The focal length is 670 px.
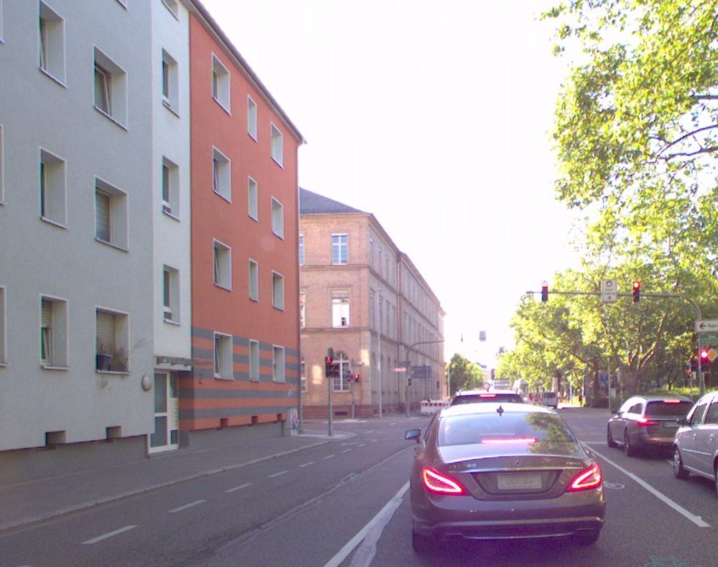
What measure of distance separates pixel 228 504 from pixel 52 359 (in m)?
5.90

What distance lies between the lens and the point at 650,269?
42.5 metres

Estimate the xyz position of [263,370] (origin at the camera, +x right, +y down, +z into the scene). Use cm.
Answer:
(-316, 310, 2462)

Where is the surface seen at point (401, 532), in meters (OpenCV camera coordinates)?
(0.48, 2.75, 7.27)

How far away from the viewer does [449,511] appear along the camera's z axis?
214 inches

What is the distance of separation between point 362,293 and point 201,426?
88.5 ft

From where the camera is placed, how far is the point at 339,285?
152 feet

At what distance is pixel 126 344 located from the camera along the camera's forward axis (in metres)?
16.5

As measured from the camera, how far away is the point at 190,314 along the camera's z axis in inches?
776

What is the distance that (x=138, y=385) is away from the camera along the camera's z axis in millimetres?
16743

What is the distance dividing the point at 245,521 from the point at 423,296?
65.5 meters

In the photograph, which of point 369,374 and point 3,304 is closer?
point 3,304

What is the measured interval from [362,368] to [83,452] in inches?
1220

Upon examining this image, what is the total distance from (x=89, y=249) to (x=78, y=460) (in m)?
4.31

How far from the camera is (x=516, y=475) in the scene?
5488mm

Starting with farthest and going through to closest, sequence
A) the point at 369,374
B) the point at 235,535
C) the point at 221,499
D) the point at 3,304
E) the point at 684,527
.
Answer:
1. the point at 369,374
2. the point at 3,304
3. the point at 221,499
4. the point at 235,535
5. the point at 684,527

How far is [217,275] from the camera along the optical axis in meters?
22.5

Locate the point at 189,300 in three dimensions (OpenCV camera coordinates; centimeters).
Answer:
(-442, 57, 1975)

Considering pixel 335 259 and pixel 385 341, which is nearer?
pixel 335 259

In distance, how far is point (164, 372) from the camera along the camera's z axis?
1895 cm

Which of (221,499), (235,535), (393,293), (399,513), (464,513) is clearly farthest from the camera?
(393,293)

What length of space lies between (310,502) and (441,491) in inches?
189

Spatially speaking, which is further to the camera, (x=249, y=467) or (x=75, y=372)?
(x=249, y=467)
